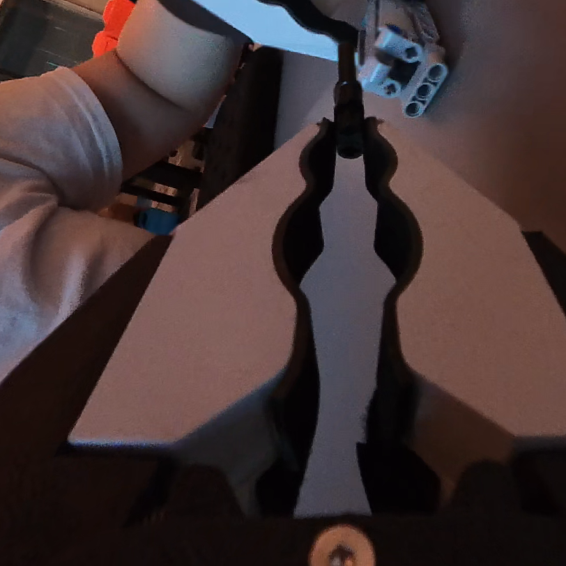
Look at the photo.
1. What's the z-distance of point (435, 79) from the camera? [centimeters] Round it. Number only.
17
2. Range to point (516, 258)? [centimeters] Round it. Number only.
9
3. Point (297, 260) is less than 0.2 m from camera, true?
Yes.
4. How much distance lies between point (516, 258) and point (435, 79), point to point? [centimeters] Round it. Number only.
11
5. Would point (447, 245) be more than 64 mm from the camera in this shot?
Yes.
